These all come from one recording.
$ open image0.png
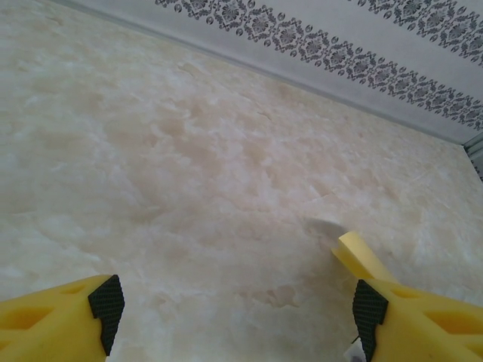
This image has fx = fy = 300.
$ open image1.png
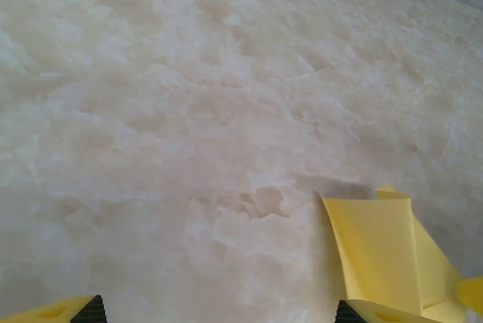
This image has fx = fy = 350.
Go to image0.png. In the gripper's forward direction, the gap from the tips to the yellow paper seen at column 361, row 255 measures 9 in.
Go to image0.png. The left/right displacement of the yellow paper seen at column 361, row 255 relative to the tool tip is 6 in right.
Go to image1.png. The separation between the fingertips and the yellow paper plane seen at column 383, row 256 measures 8 in.
